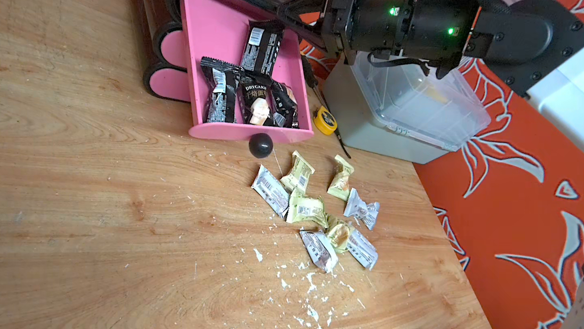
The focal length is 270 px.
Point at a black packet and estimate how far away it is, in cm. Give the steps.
Position in the image: (222, 73)
Opposite edges: (219, 121), (220, 60)
Size in the image = √((220 - 219)² + (121 - 60)²) = 61 px
True size ≈ 6.9 cm
Distance = focal length · true size / size in the image = 270 · 6.9 / 61 = 30.5 cm
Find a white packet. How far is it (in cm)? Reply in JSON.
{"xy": [319, 247], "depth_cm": 42.8}
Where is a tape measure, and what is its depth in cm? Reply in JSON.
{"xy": [324, 120], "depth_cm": 61.9}
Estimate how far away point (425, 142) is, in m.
0.705
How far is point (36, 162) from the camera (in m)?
0.280
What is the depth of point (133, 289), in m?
0.276
